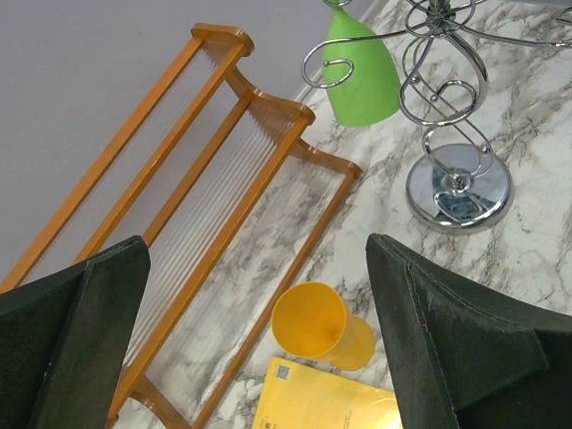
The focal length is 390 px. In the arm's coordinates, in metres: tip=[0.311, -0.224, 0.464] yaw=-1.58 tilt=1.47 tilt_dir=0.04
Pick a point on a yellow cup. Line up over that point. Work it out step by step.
Yellow cup: pixel (317, 324)
Going straight down, the gripper lands at: (414, 386)
Offset right in the image ~ -0.095 m
Offset up in the image ~ 0.067 m
Image right, in the arm's axes = (cos(yaw), sin(yaw)) = (cos(-1.58), sin(-1.58)) = (-0.009, -1.000)
Image up, in the arm's axes = (-sin(yaw), cos(yaw)) = (1.000, -0.009)
Move = offset right * image right + offset up * image up = -0.095 * (-0.009, -1.000) + 0.067 * (1.000, -0.009) = (0.068, 0.094) m
New position = tip + move = (0.311, -0.224) + (0.068, 0.094) = (0.379, -0.130) m
Length of the move = sqrt(0.068**2 + 0.094**2) = 0.116 m
Already lined up (within 0.02 m)? 0.116 >= 0.02, so no
